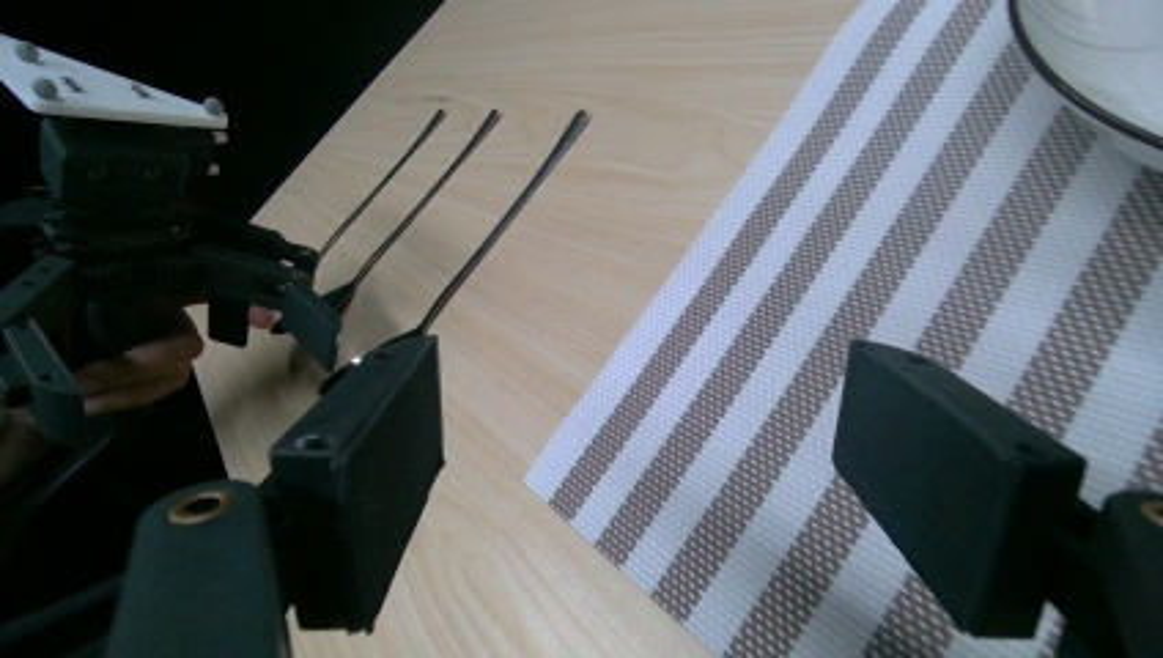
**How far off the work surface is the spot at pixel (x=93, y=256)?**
10.8 cm

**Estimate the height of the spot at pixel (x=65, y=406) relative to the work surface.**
9.6 cm

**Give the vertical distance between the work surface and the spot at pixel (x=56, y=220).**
12.3 cm

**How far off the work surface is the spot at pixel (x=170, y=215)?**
9.6 cm

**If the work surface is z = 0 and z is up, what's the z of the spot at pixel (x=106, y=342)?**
8.0 cm

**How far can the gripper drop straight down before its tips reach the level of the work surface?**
5.9 cm

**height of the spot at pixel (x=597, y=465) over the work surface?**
0.0 cm

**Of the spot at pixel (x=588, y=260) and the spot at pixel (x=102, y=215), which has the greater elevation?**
the spot at pixel (x=102, y=215)

